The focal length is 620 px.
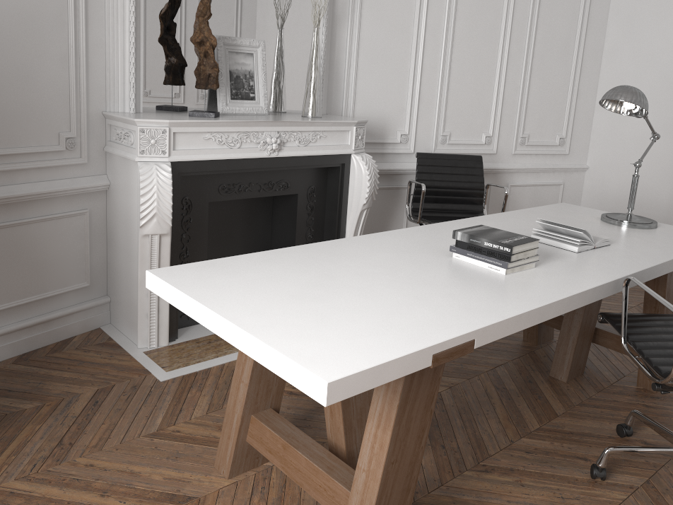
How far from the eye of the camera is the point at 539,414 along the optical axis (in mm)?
2817

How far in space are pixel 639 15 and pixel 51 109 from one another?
431 centimetres

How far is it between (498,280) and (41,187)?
212cm

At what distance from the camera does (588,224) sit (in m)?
3.15

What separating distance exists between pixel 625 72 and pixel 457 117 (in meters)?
1.52

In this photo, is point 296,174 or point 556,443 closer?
point 556,443

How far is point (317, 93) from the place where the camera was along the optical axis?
12.0 feet

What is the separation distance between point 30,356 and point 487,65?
354cm

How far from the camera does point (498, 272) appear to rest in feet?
7.37

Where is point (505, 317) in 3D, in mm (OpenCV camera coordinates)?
(487, 188, 1824)

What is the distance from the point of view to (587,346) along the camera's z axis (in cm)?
319

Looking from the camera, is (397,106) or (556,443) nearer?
(556,443)

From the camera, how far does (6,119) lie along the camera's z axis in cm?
273

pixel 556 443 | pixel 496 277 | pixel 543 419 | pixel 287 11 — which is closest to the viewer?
pixel 496 277

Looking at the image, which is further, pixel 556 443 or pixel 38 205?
pixel 38 205

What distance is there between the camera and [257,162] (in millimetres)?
3329

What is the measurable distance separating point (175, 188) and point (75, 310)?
0.83m

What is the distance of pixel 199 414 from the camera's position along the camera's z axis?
263 cm

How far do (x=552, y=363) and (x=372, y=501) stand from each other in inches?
68.4

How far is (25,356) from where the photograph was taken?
9.90ft

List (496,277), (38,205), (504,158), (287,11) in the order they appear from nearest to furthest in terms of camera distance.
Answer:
1. (496,277)
2. (38,205)
3. (287,11)
4. (504,158)

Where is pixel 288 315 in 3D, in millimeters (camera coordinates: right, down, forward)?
(-131, 171, 1736)

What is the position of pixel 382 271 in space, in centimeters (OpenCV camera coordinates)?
(16, 6, 218)
